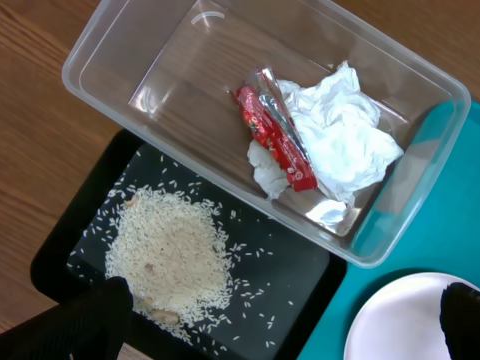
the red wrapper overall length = 12.4 cm
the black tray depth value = 36.2 cm
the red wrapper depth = 32.2 cm
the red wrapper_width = 4.0 cm
